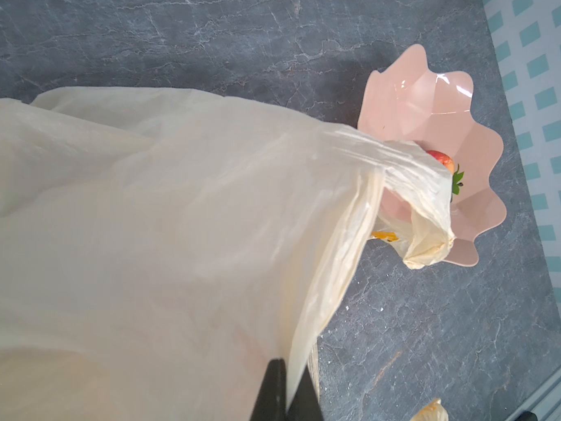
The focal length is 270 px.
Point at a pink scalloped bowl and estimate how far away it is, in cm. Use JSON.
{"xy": [419, 110], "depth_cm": 38.7}
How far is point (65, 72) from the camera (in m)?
0.237
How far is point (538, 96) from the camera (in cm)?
54.0
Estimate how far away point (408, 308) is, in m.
0.367
